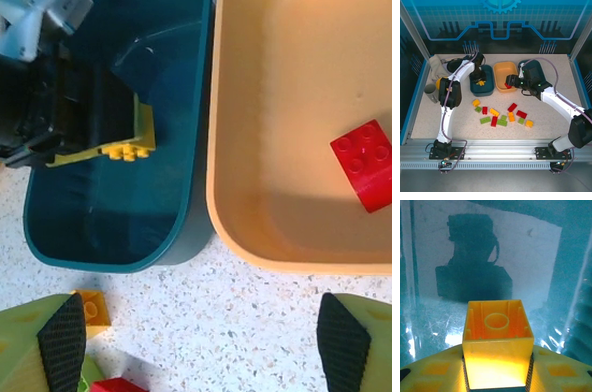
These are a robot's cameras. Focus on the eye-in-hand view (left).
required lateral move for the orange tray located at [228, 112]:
Right
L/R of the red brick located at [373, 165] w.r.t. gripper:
Right
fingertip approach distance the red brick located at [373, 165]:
157 mm
